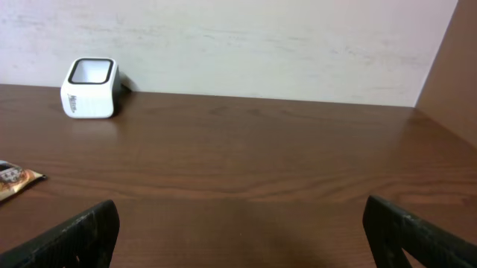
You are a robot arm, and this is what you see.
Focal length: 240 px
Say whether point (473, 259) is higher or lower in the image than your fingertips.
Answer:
lower
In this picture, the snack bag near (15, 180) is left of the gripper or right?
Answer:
left
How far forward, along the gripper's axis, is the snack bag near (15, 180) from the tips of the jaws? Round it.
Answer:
17 centimeters
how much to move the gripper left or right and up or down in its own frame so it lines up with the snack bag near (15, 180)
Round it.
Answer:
left 27 centimeters and down 10 centimeters
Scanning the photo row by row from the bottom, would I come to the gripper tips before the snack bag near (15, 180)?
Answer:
yes
